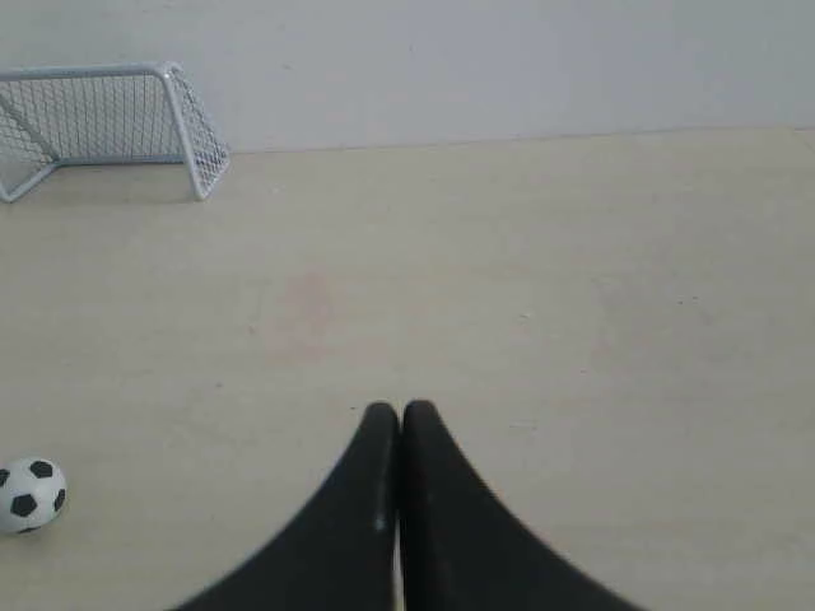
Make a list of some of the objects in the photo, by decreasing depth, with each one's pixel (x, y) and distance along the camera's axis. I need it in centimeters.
- white soccer goal: [51, 120], 64.6 cm
- black and white ball: [32, 490], 30.4 cm

